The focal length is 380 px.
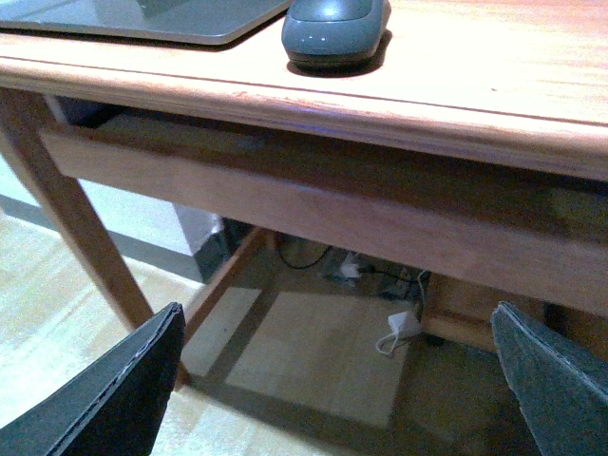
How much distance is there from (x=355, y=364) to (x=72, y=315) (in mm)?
757

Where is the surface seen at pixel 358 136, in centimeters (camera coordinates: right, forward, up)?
(2.9, 20.3, 5.2)

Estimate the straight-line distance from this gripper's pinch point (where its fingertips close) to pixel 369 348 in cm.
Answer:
85.4

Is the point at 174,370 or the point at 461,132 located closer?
the point at 174,370

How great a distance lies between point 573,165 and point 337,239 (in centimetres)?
13.5

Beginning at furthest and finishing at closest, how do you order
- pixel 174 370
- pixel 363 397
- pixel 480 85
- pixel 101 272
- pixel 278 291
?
1. pixel 278 291
2. pixel 363 397
3. pixel 101 272
4. pixel 480 85
5. pixel 174 370

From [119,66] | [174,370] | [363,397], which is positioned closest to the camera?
[174,370]

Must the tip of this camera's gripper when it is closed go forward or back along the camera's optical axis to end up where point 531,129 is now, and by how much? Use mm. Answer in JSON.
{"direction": "forward", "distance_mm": 69}

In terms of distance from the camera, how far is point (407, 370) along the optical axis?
33.93 inches

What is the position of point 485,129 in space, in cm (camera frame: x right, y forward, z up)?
(8.4, 17.5, 4.8)

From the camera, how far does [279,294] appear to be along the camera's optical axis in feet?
3.336

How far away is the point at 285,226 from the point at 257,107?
0.089 metres

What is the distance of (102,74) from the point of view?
24.9 centimetres

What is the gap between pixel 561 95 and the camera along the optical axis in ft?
0.619

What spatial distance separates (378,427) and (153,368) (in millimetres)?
820

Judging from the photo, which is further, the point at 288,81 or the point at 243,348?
the point at 243,348

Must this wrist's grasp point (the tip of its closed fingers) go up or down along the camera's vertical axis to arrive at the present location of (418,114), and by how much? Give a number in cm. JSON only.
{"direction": "up", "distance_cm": 8.1}

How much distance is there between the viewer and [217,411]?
32.10 inches

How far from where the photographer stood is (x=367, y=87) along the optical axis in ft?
0.694

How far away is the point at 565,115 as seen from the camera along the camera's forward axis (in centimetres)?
17.3

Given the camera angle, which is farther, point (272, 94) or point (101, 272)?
point (101, 272)

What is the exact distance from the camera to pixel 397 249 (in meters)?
0.238

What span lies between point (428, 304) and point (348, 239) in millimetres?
685

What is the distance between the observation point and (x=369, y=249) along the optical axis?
24.8cm

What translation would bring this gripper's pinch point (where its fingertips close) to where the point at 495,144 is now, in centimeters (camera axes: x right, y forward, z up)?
(8.1, 7.4, 6.3)

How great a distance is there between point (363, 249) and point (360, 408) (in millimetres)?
679

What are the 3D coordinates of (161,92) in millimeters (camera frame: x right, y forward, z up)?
(-88, 232, 86)
